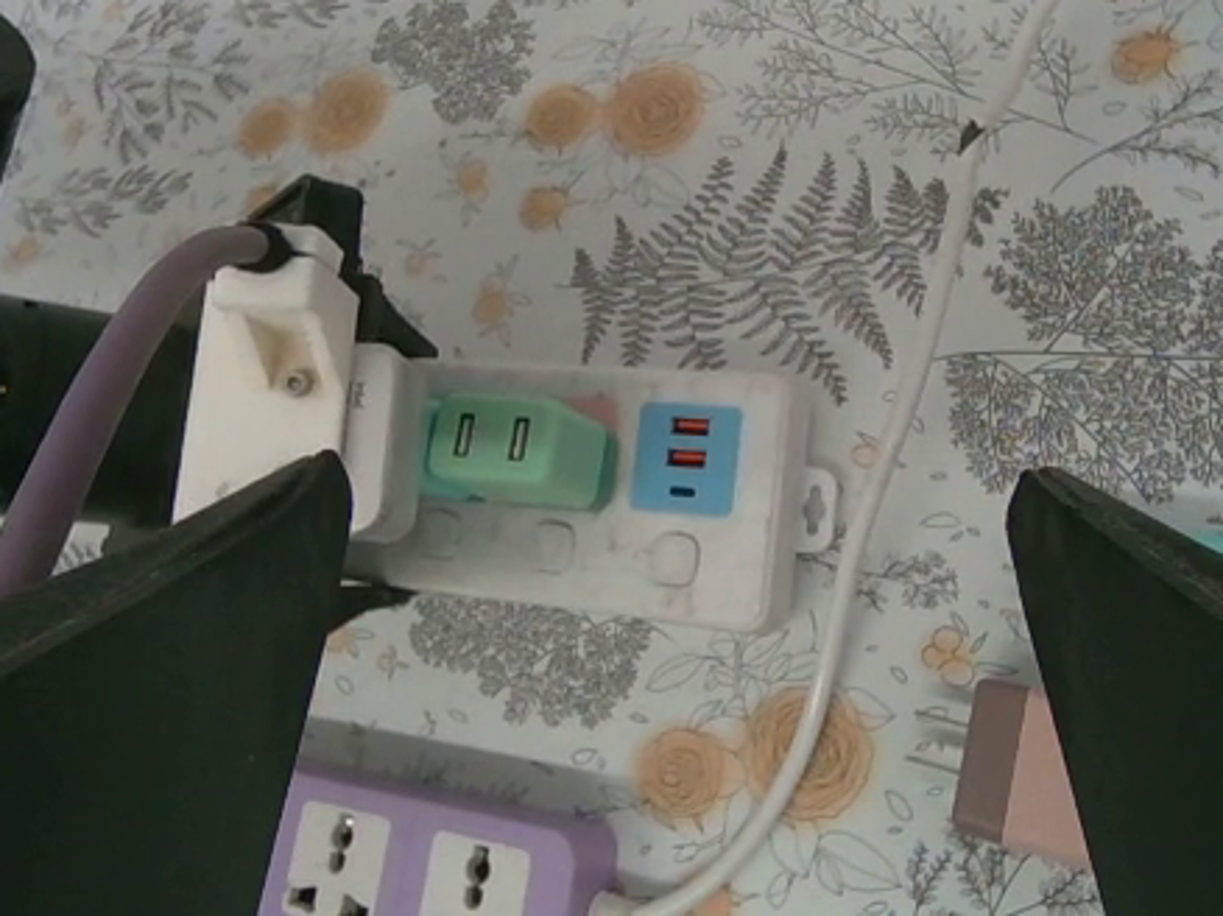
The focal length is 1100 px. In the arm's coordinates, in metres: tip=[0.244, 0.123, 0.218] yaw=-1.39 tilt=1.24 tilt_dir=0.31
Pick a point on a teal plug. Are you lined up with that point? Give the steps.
Teal plug: at (501, 448)
Where the gripper would land if it went straight down: (923, 634)
Offset right in the picture ≈ -0.104 m
Offset up in the picture ≈ 0.047 m
Picture right, in the arm's axes = (cos(yaw), sin(yaw)) = (cos(-1.39), sin(-1.39)) = (0.180, -0.984)
Picture up, in the arm's axes = (-sin(yaw), cos(yaw)) = (0.984, 0.180)
Move = offset right × picture right + offset up × picture up = -0.104 × (0.180, -0.984) + 0.047 × (0.984, 0.180) = (0.028, 0.111) m
Goal = tip + move = (0.244, 0.123) + (0.028, 0.111) = (0.272, 0.234) m
Distance to move = √(0.028² + 0.111²) = 0.114 m
Lined up (within 0.02 m)? 0.114 ≥ 0.02, so no
